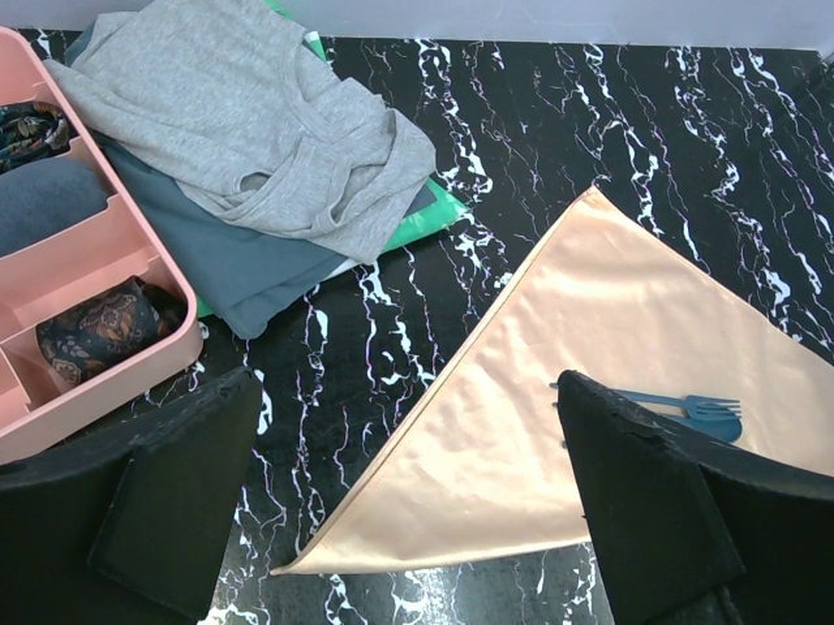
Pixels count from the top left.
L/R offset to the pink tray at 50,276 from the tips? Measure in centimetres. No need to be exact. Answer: Left 28 cm
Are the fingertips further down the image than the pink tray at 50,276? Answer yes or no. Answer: Yes
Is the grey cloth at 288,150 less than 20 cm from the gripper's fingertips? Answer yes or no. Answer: No
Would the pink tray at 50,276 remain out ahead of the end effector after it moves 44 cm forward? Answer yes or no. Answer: No
